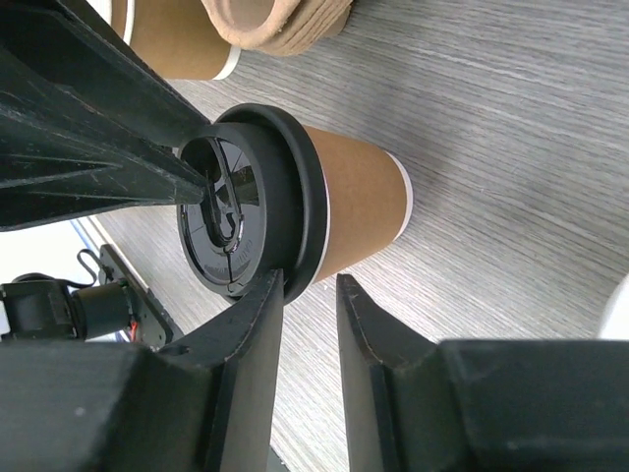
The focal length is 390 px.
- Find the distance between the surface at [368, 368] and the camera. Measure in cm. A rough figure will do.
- 6 cm
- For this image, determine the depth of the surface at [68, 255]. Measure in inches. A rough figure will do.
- 27 in
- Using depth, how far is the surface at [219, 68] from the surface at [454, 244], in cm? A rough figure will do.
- 22 cm
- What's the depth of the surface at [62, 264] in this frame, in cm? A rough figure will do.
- 72 cm
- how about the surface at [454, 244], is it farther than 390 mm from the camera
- no
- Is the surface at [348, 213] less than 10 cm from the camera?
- no
